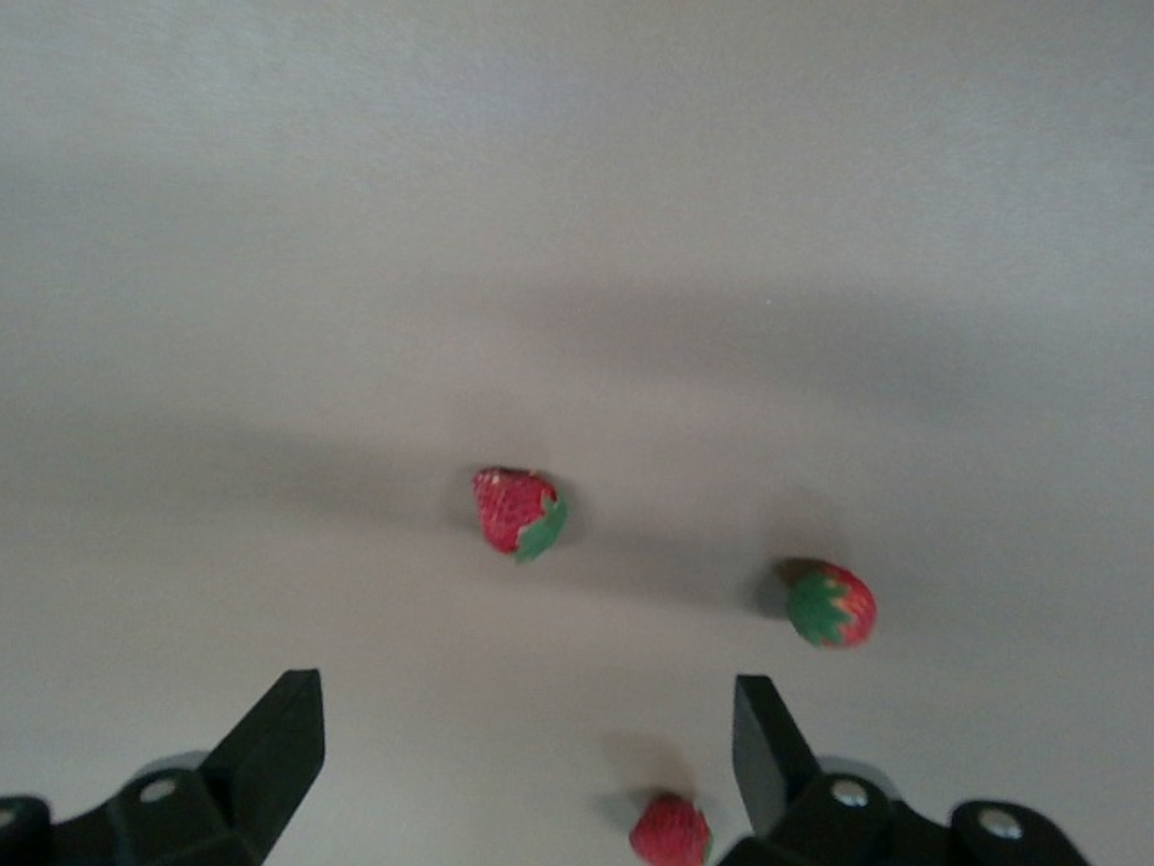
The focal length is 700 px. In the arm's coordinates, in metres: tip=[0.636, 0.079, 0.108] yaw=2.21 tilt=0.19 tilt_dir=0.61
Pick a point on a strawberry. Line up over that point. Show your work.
Strawberry: pixel (523, 509)
Spot straight below the gripper: (549, 528)
Offset right in the image ~ -0.008 m
Offset up in the image ~ 0.007 m
Image right, in the arm's axes = (cos(yaw), sin(yaw)) = (cos(2.21), sin(2.21)) = (-0.597, 0.803)
Image up, in the arm's axes = (-sin(yaw), cos(yaw)) = (-0.803, -0.597)
Move = offset right * image right + offset up * image up = -0.008 * (-0.597, 0.803) + 0.007 * (-0.803, -0.597) = (-0.001, -0.011) m
Goal = tip + move = (0.636, 0.079) + (-0.001, -0.011) = (0.635, 0.068) m
Distance to move = sqrt((-0.001)**2 + (-0.011)**2) = 0.011 m
Lined up already (within 0.02 m)? 0.011 < 0.02, so yes
